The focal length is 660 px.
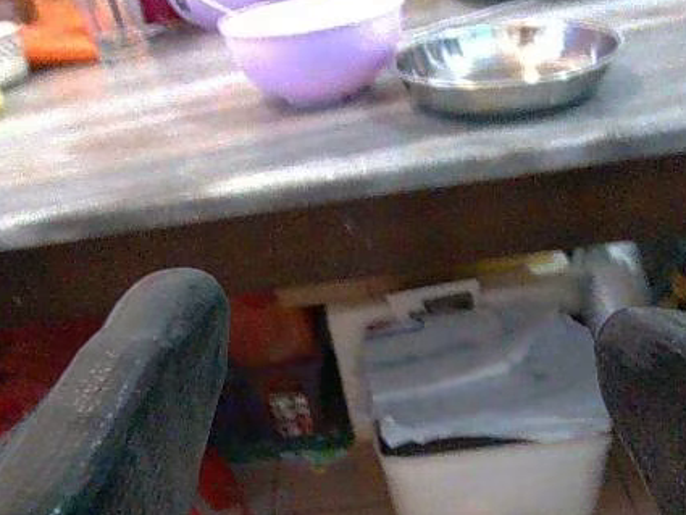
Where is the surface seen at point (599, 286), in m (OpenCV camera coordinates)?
(0.389, 0.044, 0.974)

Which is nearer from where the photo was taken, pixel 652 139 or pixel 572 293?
pixel 652 139

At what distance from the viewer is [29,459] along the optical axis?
0.061 meters

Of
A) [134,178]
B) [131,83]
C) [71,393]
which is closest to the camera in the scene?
[71,393]

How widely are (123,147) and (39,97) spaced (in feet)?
0.831

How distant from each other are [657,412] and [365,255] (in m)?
0.384

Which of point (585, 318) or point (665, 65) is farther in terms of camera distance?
point (585, 318)

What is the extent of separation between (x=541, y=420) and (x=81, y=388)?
2.735 ft

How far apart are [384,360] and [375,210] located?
52.0 centimetres

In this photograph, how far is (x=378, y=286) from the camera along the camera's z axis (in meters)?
1.013

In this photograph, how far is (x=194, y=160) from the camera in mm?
455

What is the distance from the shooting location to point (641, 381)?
9.0 centimetres

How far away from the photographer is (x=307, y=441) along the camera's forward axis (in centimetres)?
118.5

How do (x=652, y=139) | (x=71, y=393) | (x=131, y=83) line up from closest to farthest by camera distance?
(x=71, y=393) < (x=652, y=139) < (x=131, y=83)

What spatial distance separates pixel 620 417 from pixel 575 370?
0.833 metres

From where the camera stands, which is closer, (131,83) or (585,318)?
(131,83)

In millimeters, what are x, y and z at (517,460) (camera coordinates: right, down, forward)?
(234, 273, 865)

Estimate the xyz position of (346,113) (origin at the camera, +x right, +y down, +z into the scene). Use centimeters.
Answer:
(0.3, -10.5, 48.6)

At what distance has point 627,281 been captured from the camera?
968 millimetres

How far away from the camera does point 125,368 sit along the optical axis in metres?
0.071

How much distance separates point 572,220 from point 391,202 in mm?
124

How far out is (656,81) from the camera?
1.449ft

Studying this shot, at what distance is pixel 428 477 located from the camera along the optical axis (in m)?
0.891
